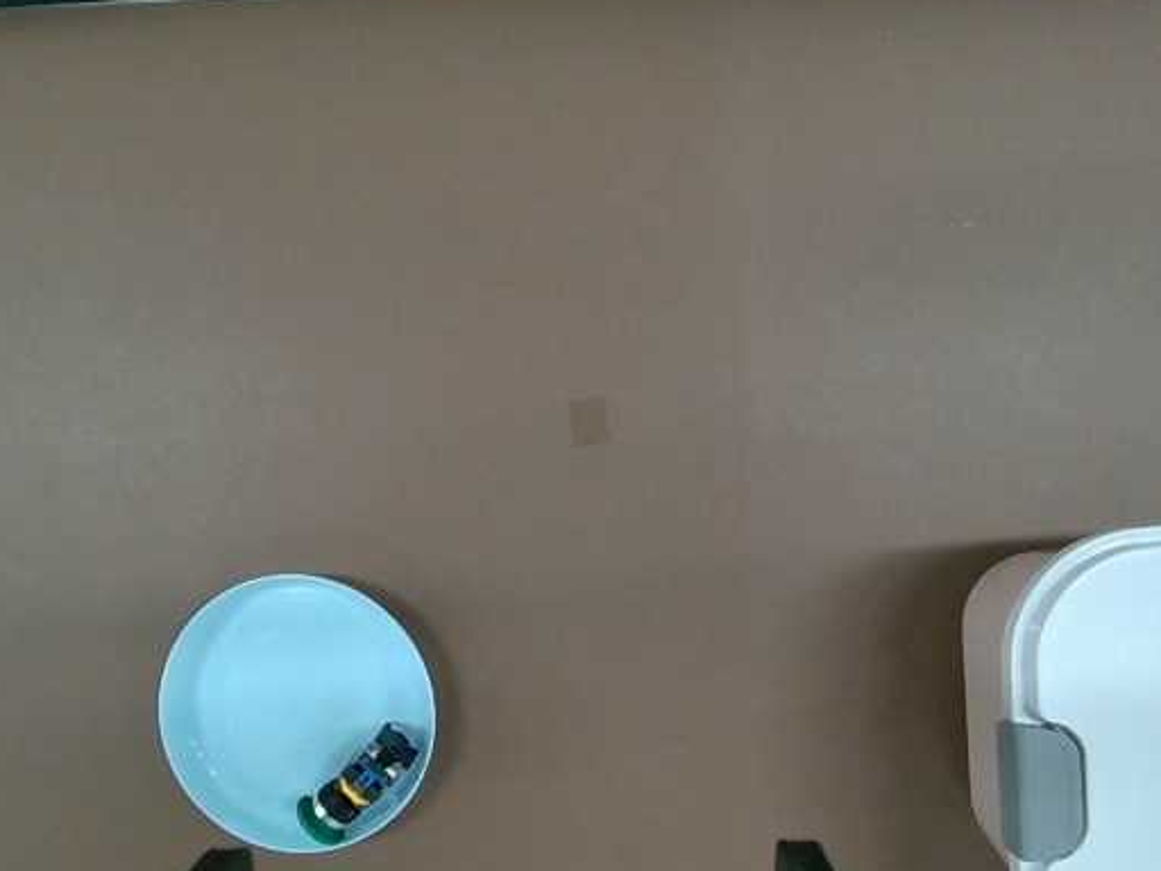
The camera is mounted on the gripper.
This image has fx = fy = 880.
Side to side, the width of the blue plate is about 182 millimeters.
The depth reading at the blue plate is 586 millimeters.
